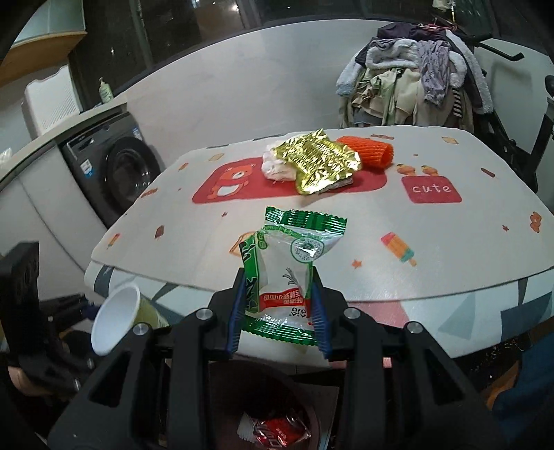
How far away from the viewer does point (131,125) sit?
1032 millimetres
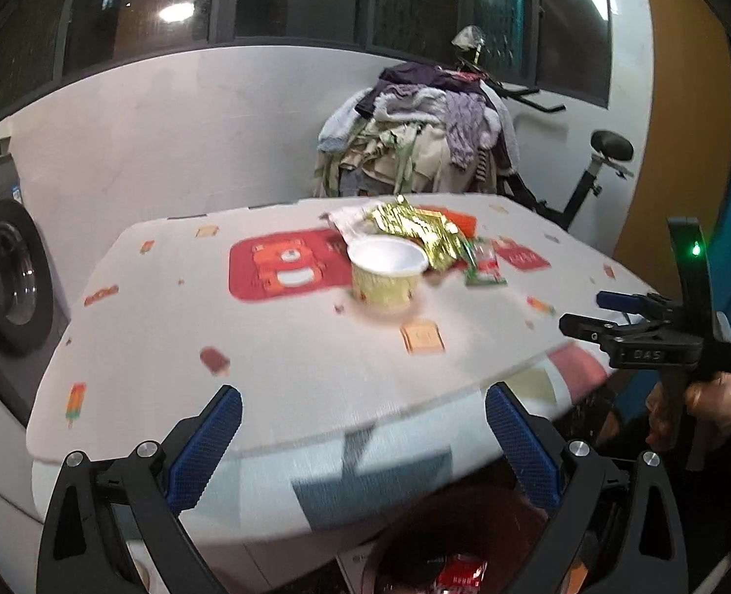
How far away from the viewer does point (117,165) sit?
735 millimetres
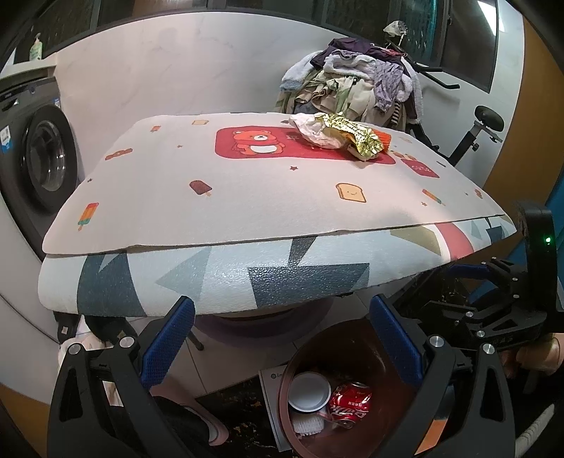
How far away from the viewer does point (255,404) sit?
445 millimetres
